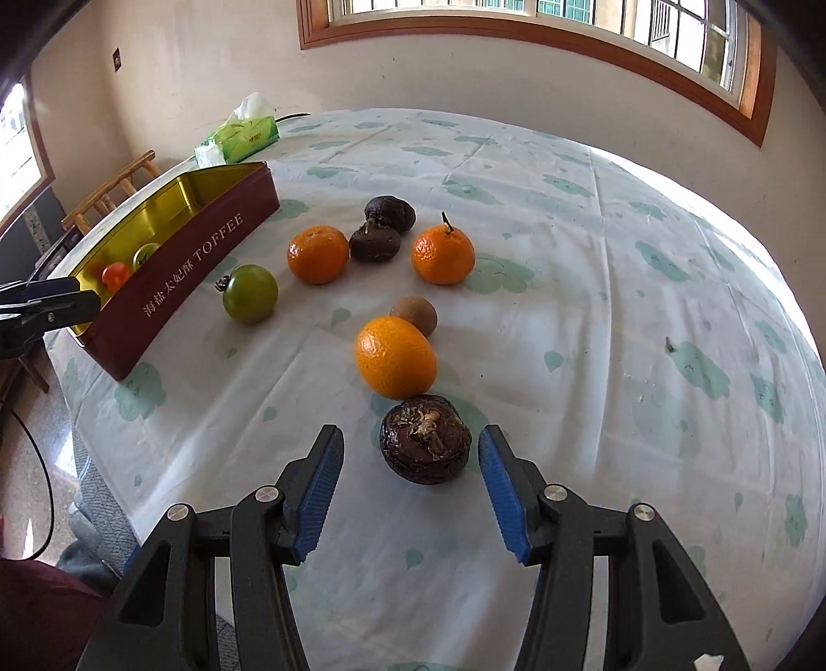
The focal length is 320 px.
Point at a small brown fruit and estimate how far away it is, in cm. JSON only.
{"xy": [417, 310], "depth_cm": 16.2}
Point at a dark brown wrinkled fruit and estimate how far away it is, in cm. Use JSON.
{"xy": [426, 438], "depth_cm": 11.8}
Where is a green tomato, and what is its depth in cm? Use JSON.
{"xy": [251, 292], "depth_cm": 16.8}
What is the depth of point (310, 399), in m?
0.155
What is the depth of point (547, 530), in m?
0.065
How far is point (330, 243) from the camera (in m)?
0.188
